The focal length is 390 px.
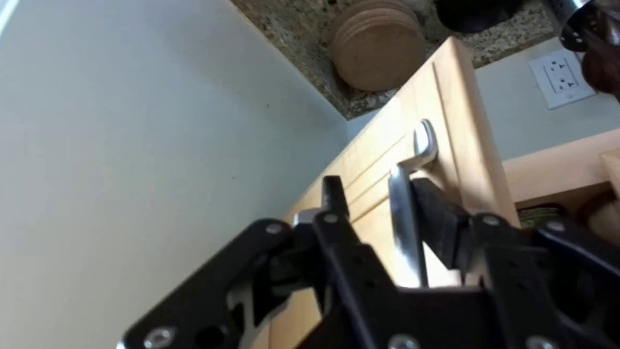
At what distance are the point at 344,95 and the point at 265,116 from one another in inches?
12.30

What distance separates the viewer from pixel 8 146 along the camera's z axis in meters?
0.303

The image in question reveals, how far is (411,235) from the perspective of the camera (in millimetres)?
139

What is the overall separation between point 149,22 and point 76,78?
14.0 centimetres

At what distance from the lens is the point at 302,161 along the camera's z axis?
0.681 metres

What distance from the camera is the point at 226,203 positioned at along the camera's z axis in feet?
1.606

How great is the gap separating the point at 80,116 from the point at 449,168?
0.336 m

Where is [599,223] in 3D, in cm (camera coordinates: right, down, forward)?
(22.3, 3.7, 29.9)

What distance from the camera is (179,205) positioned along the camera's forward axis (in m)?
0.428

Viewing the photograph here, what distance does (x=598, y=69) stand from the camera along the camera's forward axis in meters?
0.599

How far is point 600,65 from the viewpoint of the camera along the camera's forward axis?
595mm

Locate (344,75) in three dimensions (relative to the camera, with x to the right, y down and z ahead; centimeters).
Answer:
(7.2, -20.8, 81.2)

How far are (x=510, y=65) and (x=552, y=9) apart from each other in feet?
0.398

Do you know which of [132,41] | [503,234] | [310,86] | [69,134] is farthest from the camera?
[310,86]

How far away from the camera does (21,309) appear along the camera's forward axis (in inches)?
11.13

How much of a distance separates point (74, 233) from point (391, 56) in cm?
63.7

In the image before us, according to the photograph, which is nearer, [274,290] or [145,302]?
[274,290]

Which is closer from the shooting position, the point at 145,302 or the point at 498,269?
the point at 498,269

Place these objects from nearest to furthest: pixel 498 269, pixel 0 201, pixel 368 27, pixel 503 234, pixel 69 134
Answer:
pixel 498 269 → pixel 503 234 → pixel 0 201 → pixel 69 134 → pixel 368 27

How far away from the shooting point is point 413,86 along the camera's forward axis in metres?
0.220

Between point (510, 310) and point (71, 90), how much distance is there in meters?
0.398

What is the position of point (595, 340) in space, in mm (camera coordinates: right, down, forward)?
(63, 36, 86)
